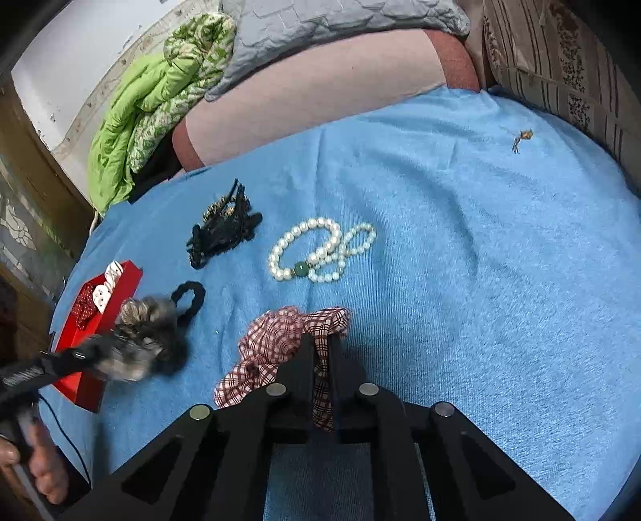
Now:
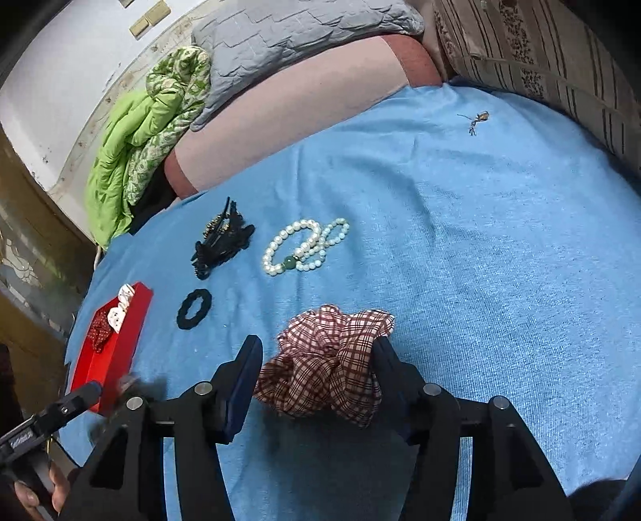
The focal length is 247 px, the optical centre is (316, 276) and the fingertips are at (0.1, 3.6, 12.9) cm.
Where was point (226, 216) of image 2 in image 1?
[231, 200]
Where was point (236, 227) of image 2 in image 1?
[241, 214]
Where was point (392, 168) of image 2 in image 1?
[429, 173]
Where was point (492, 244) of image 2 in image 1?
[538, 290]
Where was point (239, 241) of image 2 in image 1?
[242, 231]
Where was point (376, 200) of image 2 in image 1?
[409, 209]
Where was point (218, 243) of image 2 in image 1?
[218, 230]
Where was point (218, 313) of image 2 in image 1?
[210, 315]
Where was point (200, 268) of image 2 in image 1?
[195, 257]
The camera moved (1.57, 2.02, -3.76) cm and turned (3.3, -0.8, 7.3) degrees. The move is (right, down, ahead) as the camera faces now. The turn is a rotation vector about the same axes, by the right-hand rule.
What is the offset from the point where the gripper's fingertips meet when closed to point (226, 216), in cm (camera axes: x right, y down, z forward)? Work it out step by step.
In image 1: (231, 200)
Lens distortion: small
Without the rotation = (231, 200) rotated by (-3.3, 0.8, -7.3) degrees = (228, 227)
Shift in y = 227 − 216 = 11 px
Pixels from centre = 227 − 276 = -49 px
Depth = (focal length × move down − pixels from centre × move ahead) / shift = (247 × 2.02 − (-49) × (-3.76)) / 11 = (498.94 − 184.24) / 11 = 314.7 / 11 = 28.6 cm
Right of the camera ≈ -11.1 cm
Down from the camera ≈ -7.4 cm
From the fingertips = (right, down, depth) − fingertips = (-11.1, -7.4, 28.6) − (0.1, 3.6, 12.9) = (-11.2, -11.0, 15.7) cm
Would the fingertips close on that exact spot? no
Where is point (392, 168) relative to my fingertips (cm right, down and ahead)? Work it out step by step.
In image 1: (429, 173)
Lens distortion: too large to triangulate
Depth ≈ 25.8 cm
Right of the camera ≈ 8.8 cm
Down from the camera ≈ -12.6 cm
From the fingertips = (right, down, depth) − fingertips = (8.8, -12.6, 25.8) − (0.1, 3.6, 12.9) = (8.7, -16.2, 12.9) cm
Would the fingertips close on that exact spot? no
